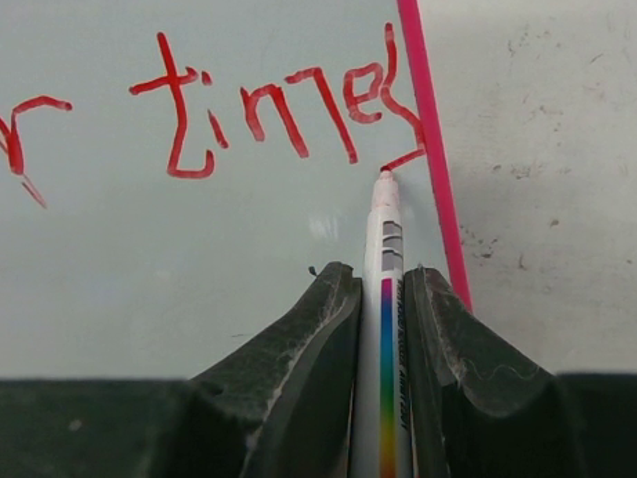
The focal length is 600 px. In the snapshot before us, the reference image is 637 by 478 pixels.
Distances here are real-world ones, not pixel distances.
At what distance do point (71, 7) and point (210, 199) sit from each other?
71 mm

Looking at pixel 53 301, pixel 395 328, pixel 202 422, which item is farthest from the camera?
pixel 53 301

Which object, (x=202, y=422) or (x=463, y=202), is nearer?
(x=202, y=422)

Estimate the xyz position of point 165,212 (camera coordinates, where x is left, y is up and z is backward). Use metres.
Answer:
(0.051, 0.009, -0.211)

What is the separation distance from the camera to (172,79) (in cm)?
18.9

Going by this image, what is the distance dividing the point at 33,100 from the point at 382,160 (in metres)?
0.11

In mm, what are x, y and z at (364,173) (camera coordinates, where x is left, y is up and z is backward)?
(-15, 21, -194)

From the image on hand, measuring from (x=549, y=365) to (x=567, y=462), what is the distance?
0.900 ft

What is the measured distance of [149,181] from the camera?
0.677 feet

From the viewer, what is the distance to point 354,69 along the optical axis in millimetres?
179

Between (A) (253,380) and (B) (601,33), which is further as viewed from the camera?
(B) (601,33)

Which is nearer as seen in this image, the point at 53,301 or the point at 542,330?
the point at 53,301

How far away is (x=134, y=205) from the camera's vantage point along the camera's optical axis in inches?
8.31

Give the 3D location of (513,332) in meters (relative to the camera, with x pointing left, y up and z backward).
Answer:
(-0.097, -0.046, -0.291)

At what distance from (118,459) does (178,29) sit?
17.0 cm

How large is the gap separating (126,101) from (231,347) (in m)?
0.10

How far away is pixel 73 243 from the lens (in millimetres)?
222

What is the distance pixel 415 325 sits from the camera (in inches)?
4.34

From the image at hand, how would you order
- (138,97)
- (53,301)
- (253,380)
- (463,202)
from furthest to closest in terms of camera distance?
(463,202) → (53,301) → (138,97) → (253,380)

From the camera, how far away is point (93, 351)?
0.24m

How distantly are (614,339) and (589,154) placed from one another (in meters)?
0.10

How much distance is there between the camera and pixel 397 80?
0.18 meters

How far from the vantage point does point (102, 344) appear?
0.791ft
